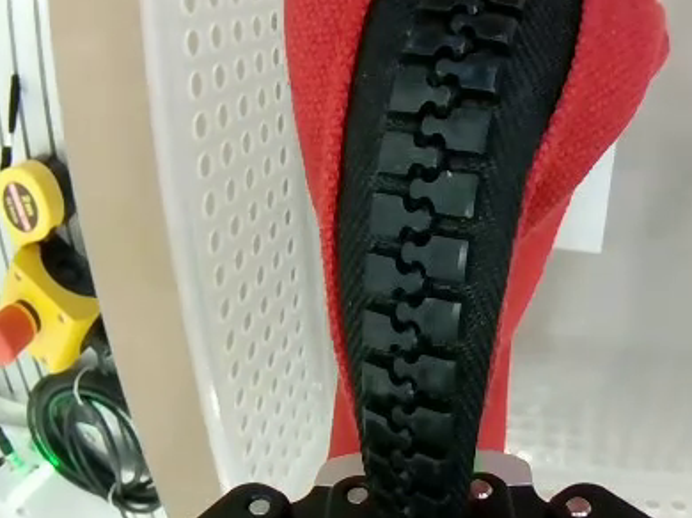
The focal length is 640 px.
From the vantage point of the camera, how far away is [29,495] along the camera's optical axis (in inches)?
21.64

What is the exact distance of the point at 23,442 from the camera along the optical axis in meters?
0.590

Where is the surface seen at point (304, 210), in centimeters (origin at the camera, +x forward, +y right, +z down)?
(24.8, -1.6, -1.9)

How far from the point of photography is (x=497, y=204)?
0.073m

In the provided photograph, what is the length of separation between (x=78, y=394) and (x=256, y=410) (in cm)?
36.7

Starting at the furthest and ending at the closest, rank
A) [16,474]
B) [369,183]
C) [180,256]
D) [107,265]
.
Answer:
[16,474], [107,265], [180,256], [369,183]

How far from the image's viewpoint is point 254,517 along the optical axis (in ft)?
0.339

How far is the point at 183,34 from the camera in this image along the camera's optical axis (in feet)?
0.537

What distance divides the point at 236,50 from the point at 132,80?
0.090 metres

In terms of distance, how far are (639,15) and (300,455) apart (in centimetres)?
23.2

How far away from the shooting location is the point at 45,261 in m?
0.466

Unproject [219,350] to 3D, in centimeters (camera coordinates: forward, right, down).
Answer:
(20.4, -4.1, 2.9)

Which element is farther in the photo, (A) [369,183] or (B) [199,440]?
(B) [199,440]

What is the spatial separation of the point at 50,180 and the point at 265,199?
29.3 cm

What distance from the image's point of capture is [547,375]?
24.8 centimetres

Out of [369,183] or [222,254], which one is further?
[222,254]

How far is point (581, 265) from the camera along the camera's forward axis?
0.224 m

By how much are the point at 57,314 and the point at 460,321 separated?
0.442m

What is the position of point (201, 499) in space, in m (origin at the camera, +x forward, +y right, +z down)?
(0.362, -0.088, 0.142)

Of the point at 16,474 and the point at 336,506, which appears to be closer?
the point at 336,506

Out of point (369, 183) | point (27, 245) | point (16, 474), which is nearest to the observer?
point (369, 183)

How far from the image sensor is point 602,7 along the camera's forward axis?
79mm

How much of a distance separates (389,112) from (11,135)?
1.471 feet
